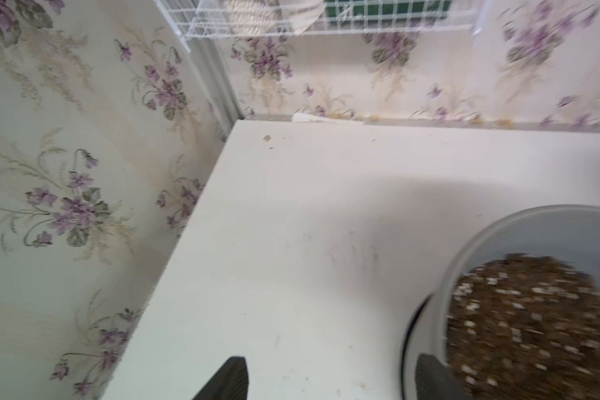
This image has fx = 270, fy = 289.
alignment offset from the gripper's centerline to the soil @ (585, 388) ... 7 in right, 4 in down
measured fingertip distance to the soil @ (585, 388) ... 8 in
